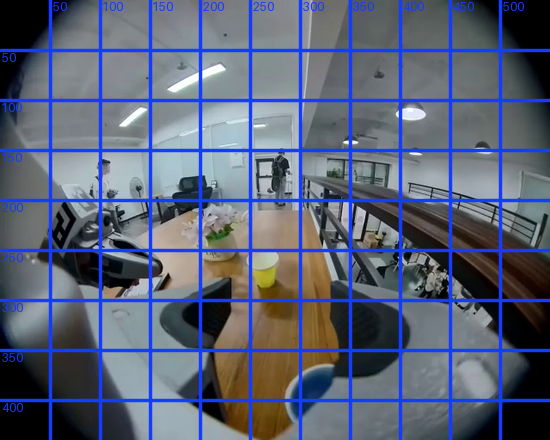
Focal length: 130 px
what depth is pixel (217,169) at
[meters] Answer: I'd estimate 3.06 metres.
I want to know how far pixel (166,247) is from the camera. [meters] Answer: 0.47 metres.
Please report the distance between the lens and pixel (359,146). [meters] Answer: I'd say 4.23 metres.
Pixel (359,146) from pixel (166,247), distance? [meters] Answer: Close to 6.04 metres.
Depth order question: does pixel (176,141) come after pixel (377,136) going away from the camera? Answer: No
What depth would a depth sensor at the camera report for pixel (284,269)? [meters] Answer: About 0.36 metres from the camera.
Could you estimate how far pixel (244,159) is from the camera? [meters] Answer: Depth: 2.93 metres.
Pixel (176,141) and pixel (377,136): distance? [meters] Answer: Just about 6.62 metres.
